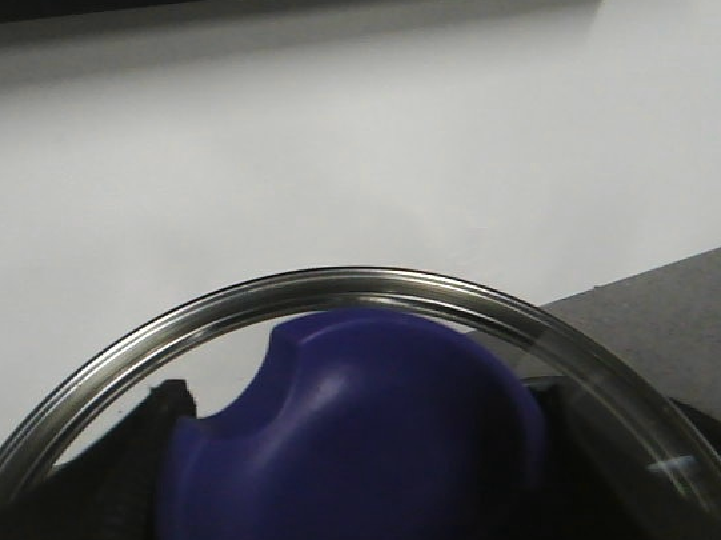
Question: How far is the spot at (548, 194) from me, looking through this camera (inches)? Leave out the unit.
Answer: 20.2

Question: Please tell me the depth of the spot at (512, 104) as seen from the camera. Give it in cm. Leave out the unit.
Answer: 45.1

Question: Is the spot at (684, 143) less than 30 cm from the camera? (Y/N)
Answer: N

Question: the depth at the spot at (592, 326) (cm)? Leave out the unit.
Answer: 56.2

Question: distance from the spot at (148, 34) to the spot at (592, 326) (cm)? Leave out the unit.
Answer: 41.7

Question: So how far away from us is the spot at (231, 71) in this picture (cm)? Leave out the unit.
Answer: 35.8

